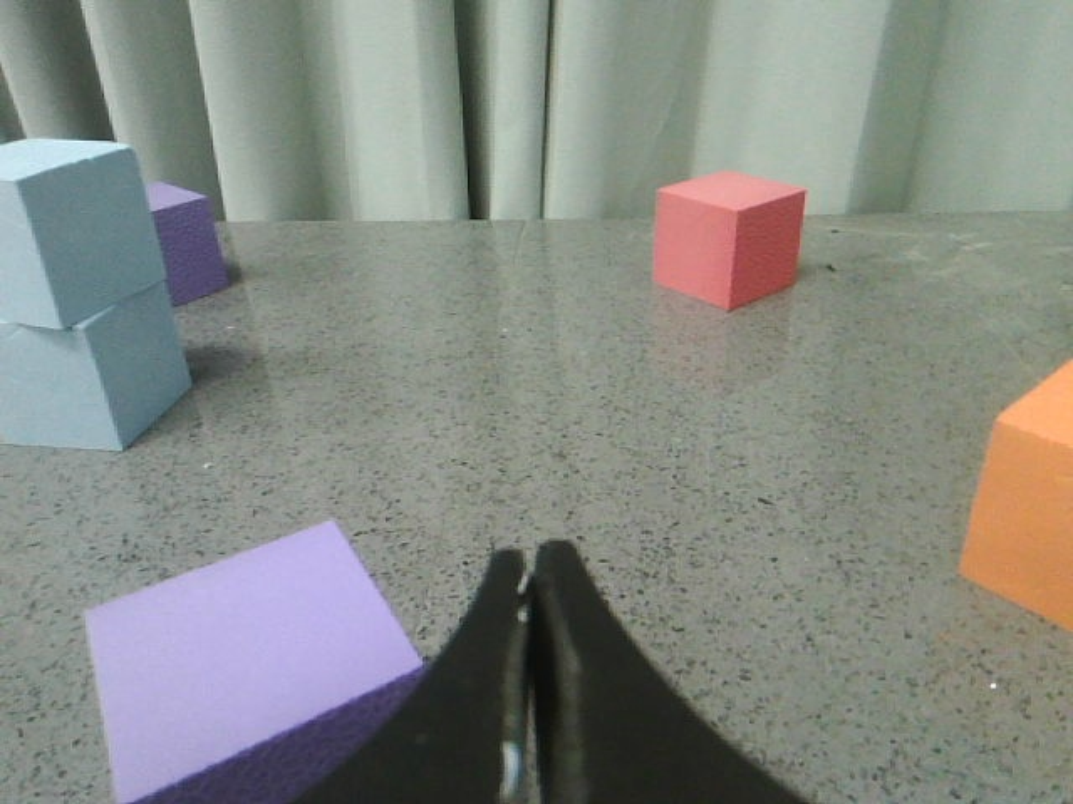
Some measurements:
When the purple cube at x=185, y=225 is moved to the orange cube at x=1018, y=545, does it go right or left in the photo?
Answer:
Right.
Holding the camera still, in which sideways direction must the block at x=728, y=226 be moved to be centred in the image?
Answer:
Left.
Quick one: the block at x=728, y=226 wider than 7.9 in? Return a boolean.
Answer:
False
Is the purple cube at x=185, y=225 supposed to come closer to the camera or go farther from the camera to get to the orange cube at x=1018, y=545?
Answer:
Closer.
To place the orange cube at x=1018, y=545 at the block at x=728, y=226, would a person move it down or up in the picture?
Answer:
Up.
